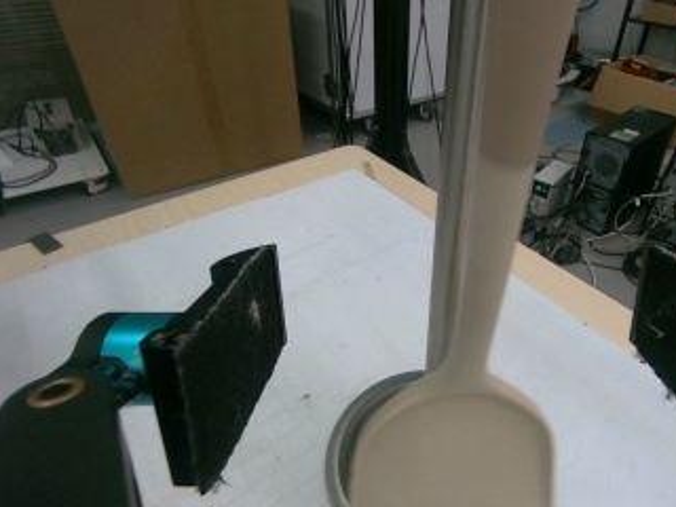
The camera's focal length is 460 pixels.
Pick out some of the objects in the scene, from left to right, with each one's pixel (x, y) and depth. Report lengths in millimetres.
brown cardboard box: [182, 94]; 1668 mm
black computer tower: [596, 210]; 1641 mm
black computer tower: [622, 155]; 1502 mm

